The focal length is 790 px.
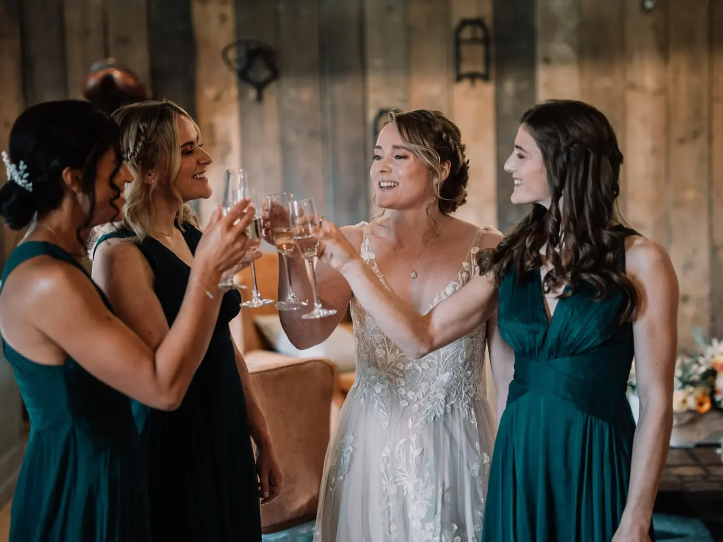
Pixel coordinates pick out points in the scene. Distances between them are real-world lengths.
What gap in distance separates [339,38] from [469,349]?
2.82 meters

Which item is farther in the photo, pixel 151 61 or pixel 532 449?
pixel 151 61

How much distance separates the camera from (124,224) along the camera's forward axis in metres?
1.64

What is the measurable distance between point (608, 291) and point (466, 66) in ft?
10.1

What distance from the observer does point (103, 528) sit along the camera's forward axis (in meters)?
1.37

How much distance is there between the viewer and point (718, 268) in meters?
4.51

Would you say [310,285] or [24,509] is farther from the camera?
[310,285]

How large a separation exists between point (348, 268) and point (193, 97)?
9.82ft

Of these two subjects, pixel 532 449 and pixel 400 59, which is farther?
pixel 400 59

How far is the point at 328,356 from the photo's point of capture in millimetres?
3605

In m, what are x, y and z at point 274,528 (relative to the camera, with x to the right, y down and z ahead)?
(-0.34, 1.02, 3.11)

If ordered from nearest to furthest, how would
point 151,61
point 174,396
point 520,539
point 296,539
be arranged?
point 174,396 < point 520,539 < point 296,539 < point 151,61

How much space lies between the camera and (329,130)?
4439 millimetres

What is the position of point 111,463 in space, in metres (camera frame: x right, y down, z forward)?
(-0.44, 0.34, 1.38)

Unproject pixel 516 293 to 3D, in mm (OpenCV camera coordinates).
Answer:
(323, 47, 1656)

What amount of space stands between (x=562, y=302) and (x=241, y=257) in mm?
647

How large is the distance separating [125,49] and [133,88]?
0.45m

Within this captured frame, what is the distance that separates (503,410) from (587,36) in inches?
124

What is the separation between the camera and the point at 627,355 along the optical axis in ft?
5.21

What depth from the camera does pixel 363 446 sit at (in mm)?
2012

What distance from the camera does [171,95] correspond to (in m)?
4.35

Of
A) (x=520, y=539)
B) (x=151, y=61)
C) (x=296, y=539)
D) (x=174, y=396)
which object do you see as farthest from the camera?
(x=151, y=61)

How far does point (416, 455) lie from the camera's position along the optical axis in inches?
77.0
